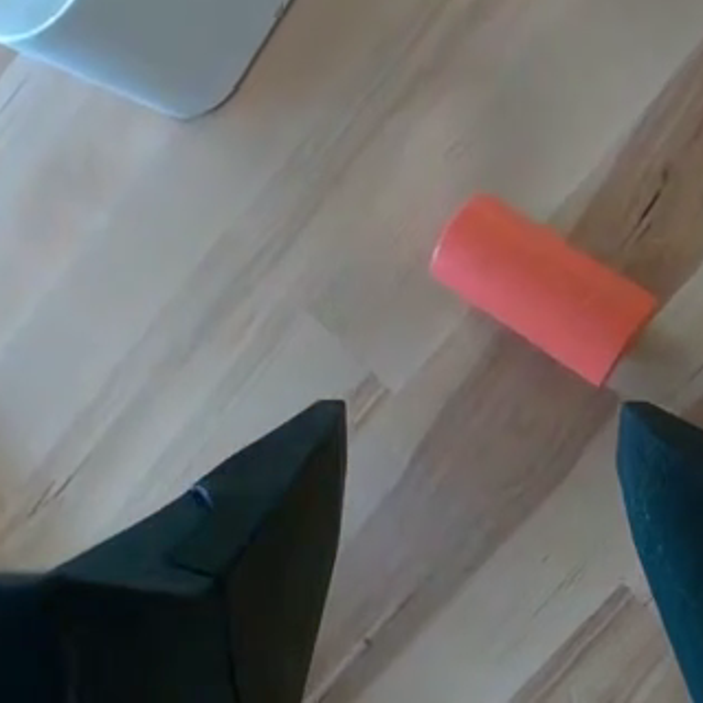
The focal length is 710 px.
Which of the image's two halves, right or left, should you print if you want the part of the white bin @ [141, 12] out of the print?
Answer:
right
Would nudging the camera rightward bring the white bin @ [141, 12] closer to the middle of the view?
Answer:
no
